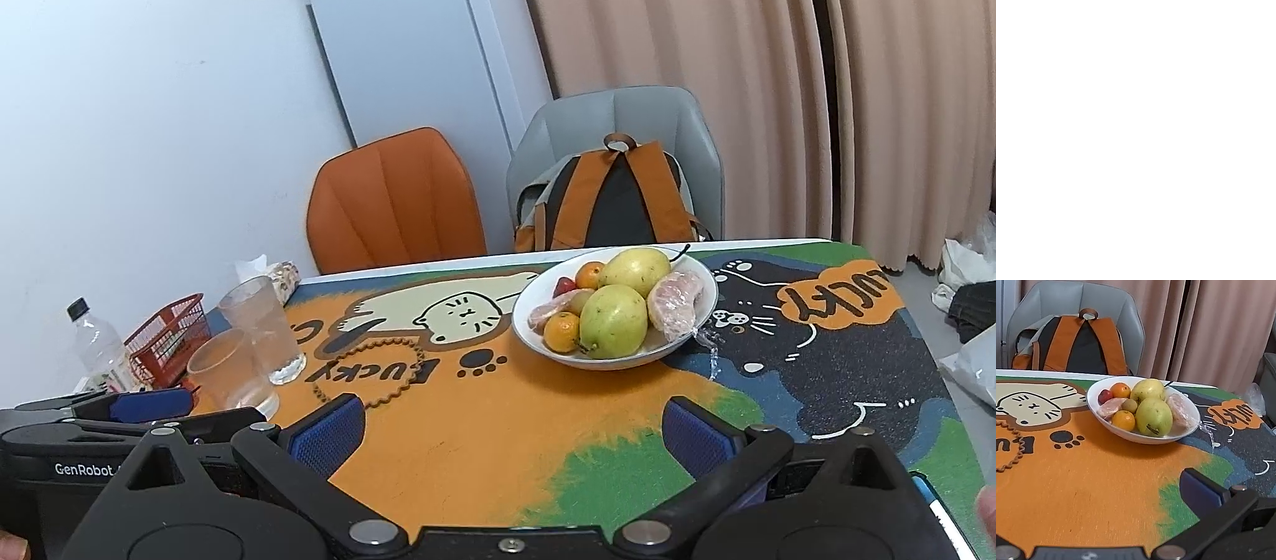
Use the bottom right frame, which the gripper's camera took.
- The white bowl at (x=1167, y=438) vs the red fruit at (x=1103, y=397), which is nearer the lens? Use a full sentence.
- Out of the white bowl at (x=1167, y=438) and the red fruit at (x=1103, y=397), closest to the camera is the white bowl.
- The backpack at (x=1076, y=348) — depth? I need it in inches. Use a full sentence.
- The backpack at (x=1076, y=348) is at a depth of 32.7 in.
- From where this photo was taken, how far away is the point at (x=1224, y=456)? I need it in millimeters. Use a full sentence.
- The range from the camera to the point at (x=1224, y=456) is 482 mm.
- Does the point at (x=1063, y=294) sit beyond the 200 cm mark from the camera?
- No.
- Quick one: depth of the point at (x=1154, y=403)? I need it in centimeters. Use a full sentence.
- The point at (x=1154, y=403) has a depth from the camera of 45.1 cm.
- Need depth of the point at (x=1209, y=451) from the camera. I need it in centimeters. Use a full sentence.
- Measured from the camera, the point at (x=1209, y=451) is 48.7 cm away.
